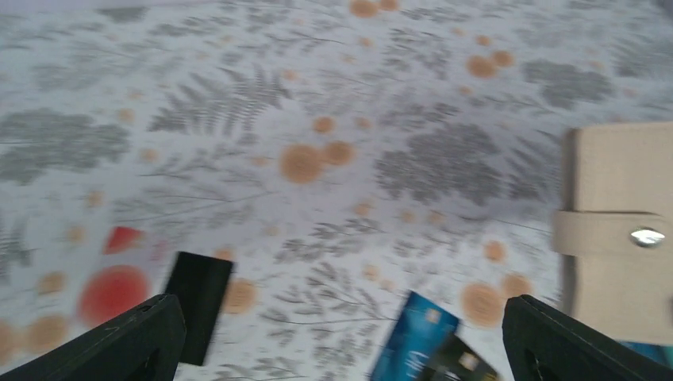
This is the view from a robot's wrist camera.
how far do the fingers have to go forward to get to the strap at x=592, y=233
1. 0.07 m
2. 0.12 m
1

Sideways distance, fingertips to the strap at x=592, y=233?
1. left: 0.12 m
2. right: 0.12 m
2

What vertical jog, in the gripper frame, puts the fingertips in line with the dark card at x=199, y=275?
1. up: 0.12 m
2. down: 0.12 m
2

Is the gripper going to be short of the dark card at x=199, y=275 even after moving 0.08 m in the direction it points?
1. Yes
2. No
1

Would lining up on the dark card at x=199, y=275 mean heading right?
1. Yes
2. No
2

